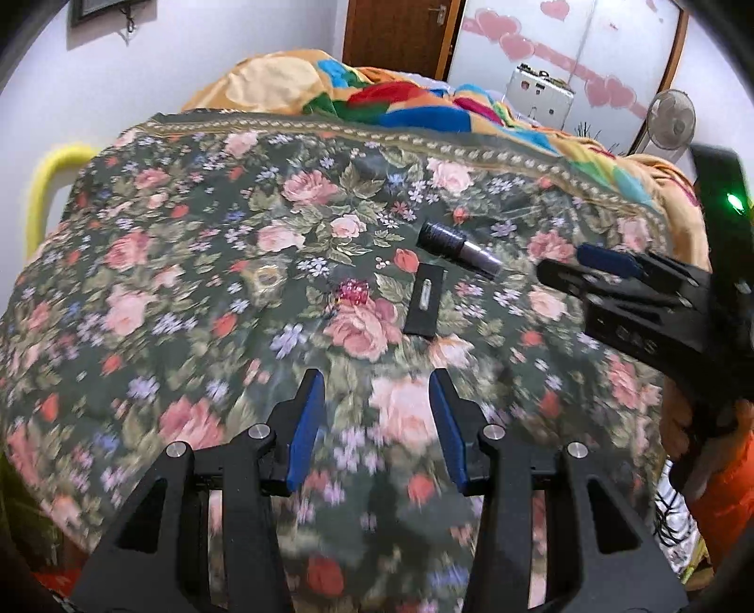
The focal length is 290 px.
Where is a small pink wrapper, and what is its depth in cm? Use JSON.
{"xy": [352, 291], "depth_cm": 23.1}
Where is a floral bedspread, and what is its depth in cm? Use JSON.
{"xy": [188, 263], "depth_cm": 23.6}
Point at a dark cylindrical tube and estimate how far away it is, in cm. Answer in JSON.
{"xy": [457, 248], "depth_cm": 25.4}
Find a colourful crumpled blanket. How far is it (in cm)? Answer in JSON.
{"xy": [424, 103], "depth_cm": 35.5}
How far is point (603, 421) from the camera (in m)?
0.18
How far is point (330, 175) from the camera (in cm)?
29.0
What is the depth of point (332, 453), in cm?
16.1
